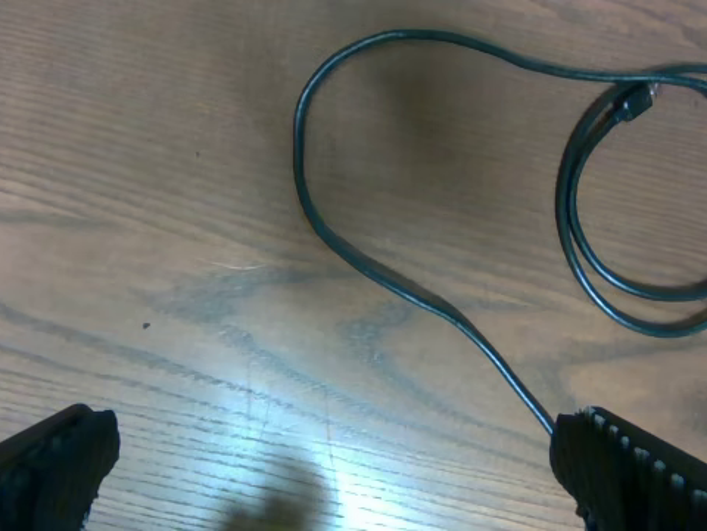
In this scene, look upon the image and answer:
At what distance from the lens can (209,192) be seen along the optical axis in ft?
0.917

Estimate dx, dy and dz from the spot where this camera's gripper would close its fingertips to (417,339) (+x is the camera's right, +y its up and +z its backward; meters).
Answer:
(0.041, -0.009, -0.185)

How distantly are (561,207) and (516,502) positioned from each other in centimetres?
17.5

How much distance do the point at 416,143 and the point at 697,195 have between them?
0.176 meters

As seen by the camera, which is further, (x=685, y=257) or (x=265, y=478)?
(x=685, y=257)

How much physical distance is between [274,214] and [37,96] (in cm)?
15.9

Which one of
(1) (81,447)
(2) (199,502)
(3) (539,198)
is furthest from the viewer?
(3) (539,198)

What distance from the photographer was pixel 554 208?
0.291 m

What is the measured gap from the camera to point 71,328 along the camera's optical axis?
26.9 centimetres

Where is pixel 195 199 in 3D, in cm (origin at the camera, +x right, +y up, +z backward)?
(-9.3, 3.9, -27.9)

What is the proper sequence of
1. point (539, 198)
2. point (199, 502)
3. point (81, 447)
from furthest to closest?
point (539, 198), point (199, 502), point (81, 447)

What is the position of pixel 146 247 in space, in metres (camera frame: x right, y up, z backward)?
(-0.121, 0.011, -0.275)

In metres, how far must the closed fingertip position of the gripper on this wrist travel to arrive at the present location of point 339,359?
0.183

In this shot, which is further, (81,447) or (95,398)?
(95,398)

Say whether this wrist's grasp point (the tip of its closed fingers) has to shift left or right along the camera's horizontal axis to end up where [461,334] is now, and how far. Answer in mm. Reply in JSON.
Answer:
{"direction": "right", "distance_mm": 67}

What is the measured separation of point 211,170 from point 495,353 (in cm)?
19.8

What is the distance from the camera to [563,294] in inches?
11.32

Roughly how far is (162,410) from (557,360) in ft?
0.757

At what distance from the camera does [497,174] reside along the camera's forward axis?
291mm

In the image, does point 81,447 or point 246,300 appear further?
point 246,300

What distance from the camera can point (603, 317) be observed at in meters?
0.288

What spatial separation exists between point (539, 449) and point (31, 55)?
38.1cm

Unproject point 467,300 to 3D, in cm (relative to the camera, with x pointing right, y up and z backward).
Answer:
(6.7, -2.0, -28.4)

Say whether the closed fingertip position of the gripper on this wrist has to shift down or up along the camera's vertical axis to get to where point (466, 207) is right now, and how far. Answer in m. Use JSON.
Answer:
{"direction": "up", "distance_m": 0.069}

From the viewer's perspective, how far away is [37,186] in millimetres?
274

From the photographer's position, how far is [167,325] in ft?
0.894

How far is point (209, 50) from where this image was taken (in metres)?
0.286
